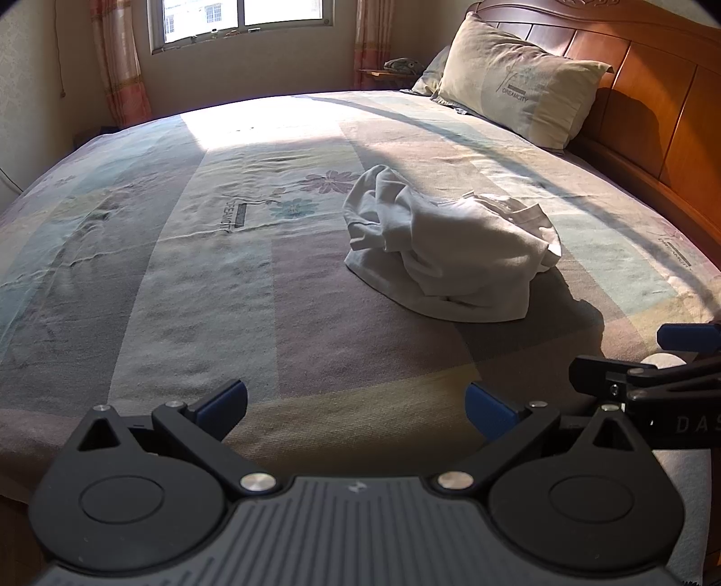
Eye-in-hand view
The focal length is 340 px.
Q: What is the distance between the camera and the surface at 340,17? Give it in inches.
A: 73
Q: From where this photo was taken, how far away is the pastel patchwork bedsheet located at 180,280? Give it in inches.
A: 14
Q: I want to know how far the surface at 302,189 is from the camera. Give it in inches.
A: 21
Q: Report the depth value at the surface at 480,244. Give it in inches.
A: 11
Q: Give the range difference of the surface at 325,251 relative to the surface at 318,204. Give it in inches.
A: -3
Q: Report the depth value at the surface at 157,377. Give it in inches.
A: 10
